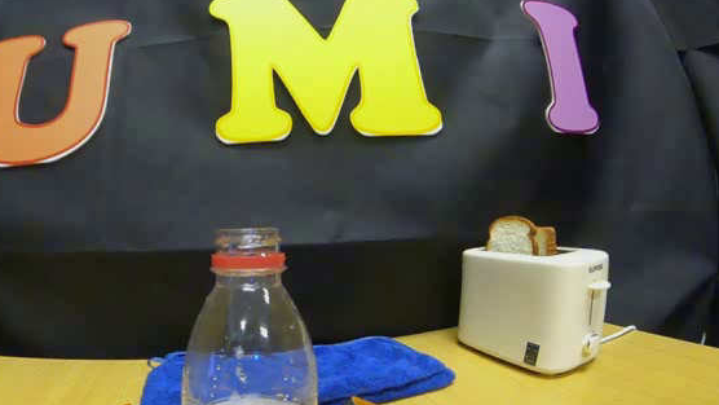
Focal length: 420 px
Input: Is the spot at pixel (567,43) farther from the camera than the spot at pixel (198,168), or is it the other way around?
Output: spot at pixel (567,43)
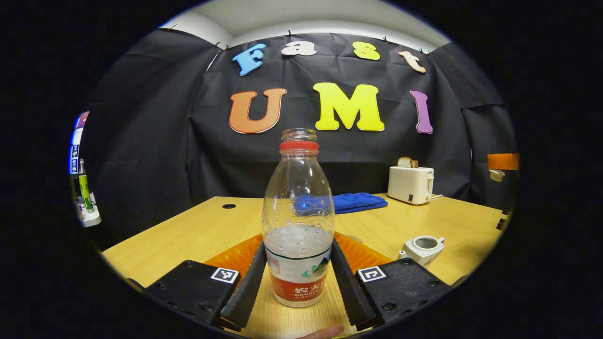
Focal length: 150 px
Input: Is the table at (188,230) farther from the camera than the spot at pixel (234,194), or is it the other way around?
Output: spot at pixel (234,194)
